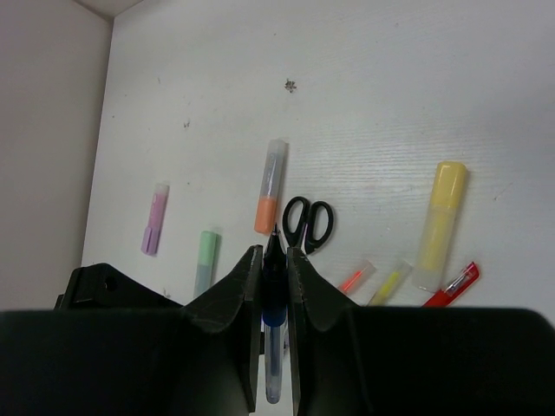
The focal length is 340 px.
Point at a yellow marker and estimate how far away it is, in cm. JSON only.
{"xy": [447, 190], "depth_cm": 30.1}
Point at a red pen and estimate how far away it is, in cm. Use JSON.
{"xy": [444, 296], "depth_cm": 29.8}
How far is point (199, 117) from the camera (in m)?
0.536
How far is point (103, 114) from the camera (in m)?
0.722
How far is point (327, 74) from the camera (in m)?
0.409
